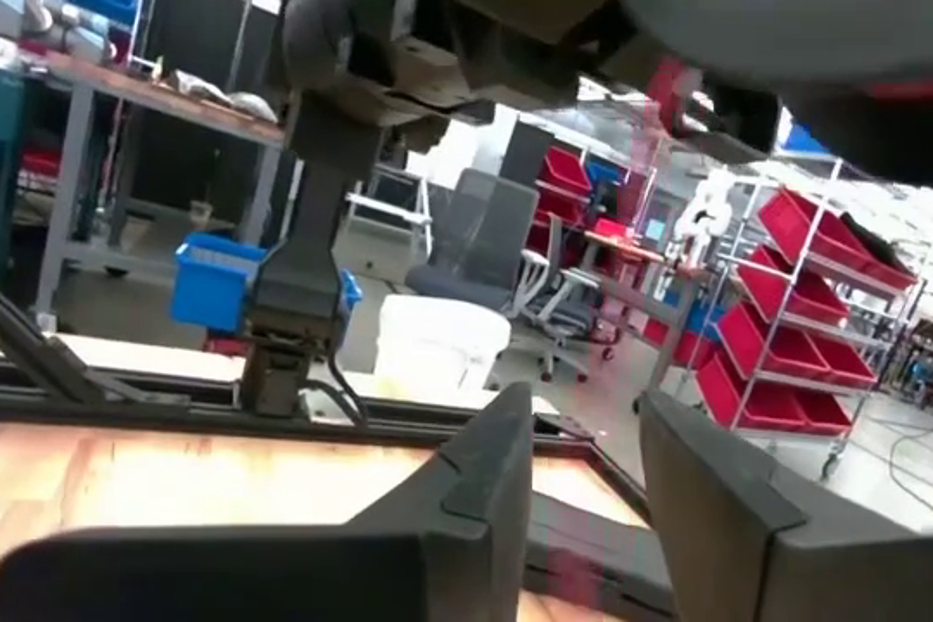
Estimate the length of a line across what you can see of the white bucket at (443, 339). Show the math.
Physical span ≈ 37.9 cm
Edge pixels: (379, 337), (499, 351)
Apparent span = √((499 − 379)² + (351 − 337)²) = 121 px
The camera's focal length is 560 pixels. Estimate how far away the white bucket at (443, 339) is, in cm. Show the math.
Distance = focal length × physical span ÷ apparent span = 560 × 37.9 ÷ 121 = 175.4 cm
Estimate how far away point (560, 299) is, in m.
3.626
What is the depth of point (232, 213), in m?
2.711
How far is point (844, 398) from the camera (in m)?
3.485
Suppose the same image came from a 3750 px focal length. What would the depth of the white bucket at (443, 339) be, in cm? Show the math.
Distance = focal length × physical span ÷ apparent span = 3750 × 37.9 ÷ 121 = 1174.6 cm
